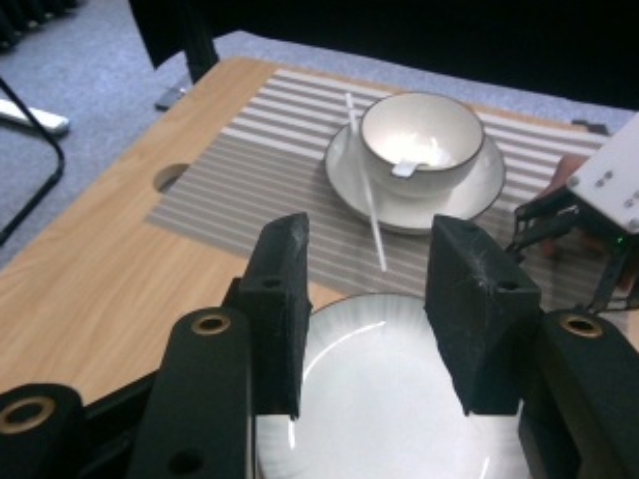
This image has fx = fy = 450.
Q1. Camera-to-saucer at (476, 193) range (centimetres)? Reply in plain English.
A1. It's roughly 44.3 centimeters from the lens.

Q2. Out of the white plate at (376, 403) and pixel (459, 119), which is closer in? Reply in plain English.
A2. The white plate at (376, 403) is in front.

Q3. Range to the white spoon at (366, 187) (centimetres)? Reply in plain English.
A3. 42.0 centimeters from the camera.

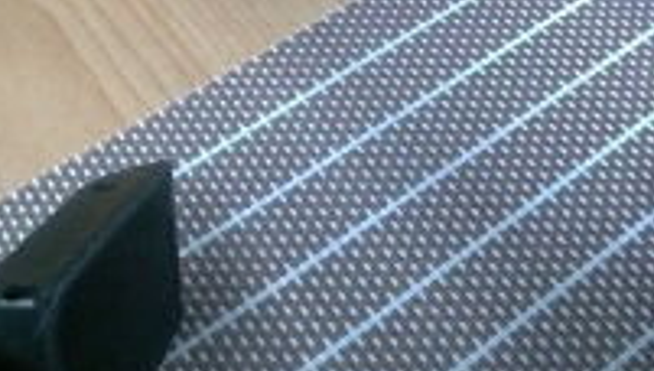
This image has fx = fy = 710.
Q4. Camera-to-mat at (450, 161) range (centimetres)? Reply in plain English.
A4. It's roughly 11.5 centimeters from the lens.

Q5. Out of pixel (216, 1) and pixel (320, 359), which is closer in? Reply in plain English.
A5. Pixel (320, 359) is in front.

Q6. Range to pixel (528, 317) (centimetres)? Reply in plain English.
A6. 10.2 centimeters from the camera.

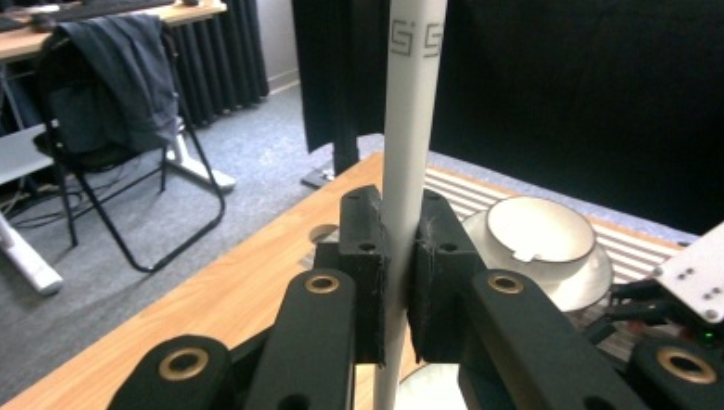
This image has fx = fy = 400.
Q7. Camera-to-pixel (242, 75) range (centimetres)? Reply in plain English.
A7. It's roughly 235.7 centimeters from the lens.

Q8. Out of pixel (171, 169) and the chopstick at (409, 125), which is closer in? Reply in plain English.
A8. The chopstick at (409, 125) is in front.

Q9. Range to pixel (231, 143) (centimetres)? Reply in plain English.
A9. 213.6 centimeters from the camera.

